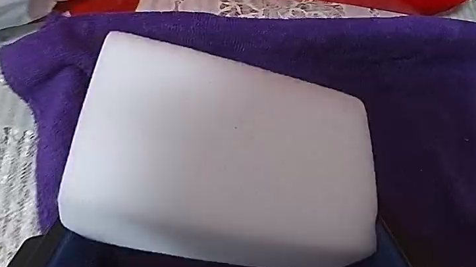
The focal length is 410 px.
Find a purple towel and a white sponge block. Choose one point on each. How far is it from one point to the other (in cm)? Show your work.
Purple towel: pixel (430, 118), depth: about 20.1 cm
White sponge block: pixel (220, 155), depth: about 9.7 cm
Difference in the image plane: about 11.3 cm
Depth difference = 20.1 - 9.7 = 10.4 cm
Total distance = sqrt(difference in the image plane^2 + depth difference^2) = sqrt(11.3^2 + 10.4^2) = 15.4 cm
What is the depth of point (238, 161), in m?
0.098
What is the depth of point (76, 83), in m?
0.153
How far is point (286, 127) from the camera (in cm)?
10.6
